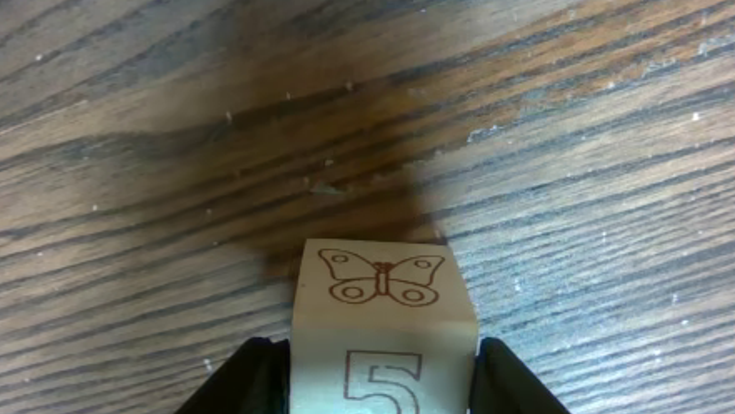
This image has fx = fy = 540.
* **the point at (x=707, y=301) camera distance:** 4.8 in
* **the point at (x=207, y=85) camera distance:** 4.0 in
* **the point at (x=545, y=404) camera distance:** 2.8 in
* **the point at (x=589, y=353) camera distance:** 5.0 in
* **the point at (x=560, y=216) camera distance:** 4.5 in
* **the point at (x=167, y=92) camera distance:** 4.0 in
